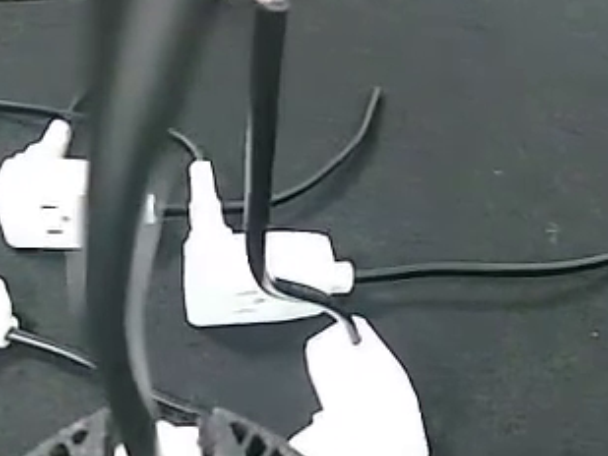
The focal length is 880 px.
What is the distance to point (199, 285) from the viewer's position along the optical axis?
288mm

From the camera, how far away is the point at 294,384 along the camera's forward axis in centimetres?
27.8

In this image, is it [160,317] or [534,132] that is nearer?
[160,317]

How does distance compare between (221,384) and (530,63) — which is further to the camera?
(530,63)

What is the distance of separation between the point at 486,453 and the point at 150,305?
11.9 cm

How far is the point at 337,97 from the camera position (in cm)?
35.7

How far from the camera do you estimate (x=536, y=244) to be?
0.314 meters

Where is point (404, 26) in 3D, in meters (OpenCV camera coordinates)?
(0.041, -0.083, 0.382)

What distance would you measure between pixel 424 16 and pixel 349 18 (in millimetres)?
31

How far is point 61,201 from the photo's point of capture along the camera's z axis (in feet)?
0.988

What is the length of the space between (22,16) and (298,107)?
5.09 inches

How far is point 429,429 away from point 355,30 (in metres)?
0.182

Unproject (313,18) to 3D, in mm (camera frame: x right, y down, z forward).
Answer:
(4, -87, 384)

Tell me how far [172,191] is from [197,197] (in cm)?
3.6

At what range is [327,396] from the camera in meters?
0.256

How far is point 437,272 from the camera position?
30.4 centimetres

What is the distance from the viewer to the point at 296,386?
277 millimetres

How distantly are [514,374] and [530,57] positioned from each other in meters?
0.147

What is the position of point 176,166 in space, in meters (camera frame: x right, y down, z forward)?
(-0.048, -0.023, 0.334)

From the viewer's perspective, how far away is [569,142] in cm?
34.4

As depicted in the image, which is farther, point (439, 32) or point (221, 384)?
point (439, 32)
